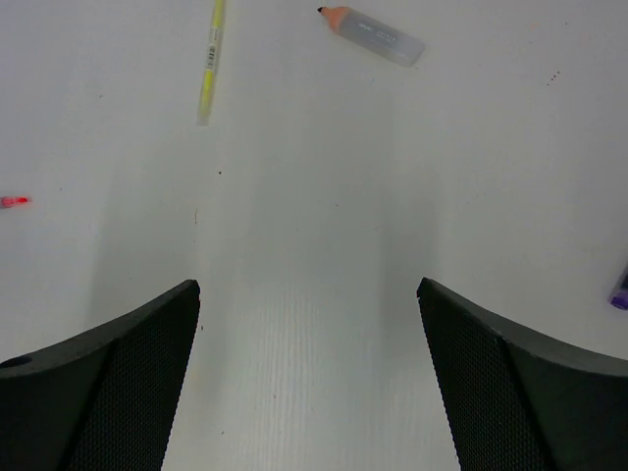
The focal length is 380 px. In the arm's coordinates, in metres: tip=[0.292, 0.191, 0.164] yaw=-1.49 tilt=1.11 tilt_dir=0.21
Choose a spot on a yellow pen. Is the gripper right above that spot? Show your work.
Yellow pen: at (206, 98)
Where the gripper would land: (359, 308)
Offset right in the image ≈ -0.138 m
Offset up in the image ≈ 0.199 m
Image right, in the arm's axes = (cos(yaw), sin(yaw)) = (cos(-1.49), sin(-1.49)) = (0.081, -0.997)
Image up, in the arm's axes = (-sin(yaw), cos(yaw)) = (0.997, 0.081)
Move = offset right · image right + offset up · image up = -0.138 · (0.081, -0.997) + 0.199 · (0.997, 0.081) = (0.187, 0.154) m
Target = tip + move = (0.292, 0.191) + (0.187, 0.154) = (0.479, 0.345) m
Distance to move = √(0.187² + 0.154²) = 0.242 m
Lined up (within 0.02 m)? 0.242 ≥ 0.02, so no
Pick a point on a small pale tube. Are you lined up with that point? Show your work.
Small pale tube: at (387, 41)
Where the gripper would land: (359, 308)
Offset right in the image ≈ 0.033 m
Offset up in the image ≈ 0.222 m
Image right, in the arm's axes = (cos(yaw), sin(yaw)) = (cos(-1.49), sin(-1.49)) = (0.081, -0.997)
Image up, in the arm's axes = (-sin(yaw), cos(yaw)) = (0.997, 0.081)
Move = offset right · image right + offset up · image up = 0.033 · (0.081, -0.997) + 0.222 · (0.997, 0.081) = (0.224, -0.015) m
Target = tip + move = (0.292, 0.191) + (0.224, -0.015) = (0.516, 0.176) m
Distance to move = √(0.224² + (-0.015)²) = 0.225 m
Lined up (within 0.02 m)? 0.225 ≥ 0.02, so no
